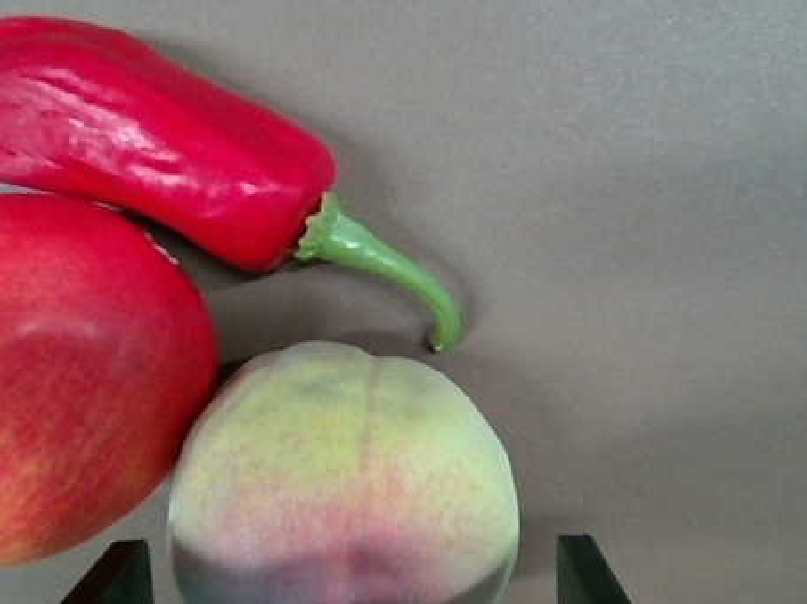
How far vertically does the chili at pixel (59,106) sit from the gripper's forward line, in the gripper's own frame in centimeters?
10.2 cm up
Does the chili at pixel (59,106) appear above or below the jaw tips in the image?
above
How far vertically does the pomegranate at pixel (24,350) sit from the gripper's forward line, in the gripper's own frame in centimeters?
5.6 cm up
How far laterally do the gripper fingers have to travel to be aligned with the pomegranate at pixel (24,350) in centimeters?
5.5 cm to the left
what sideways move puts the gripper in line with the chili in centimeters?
6.0 cm to the left
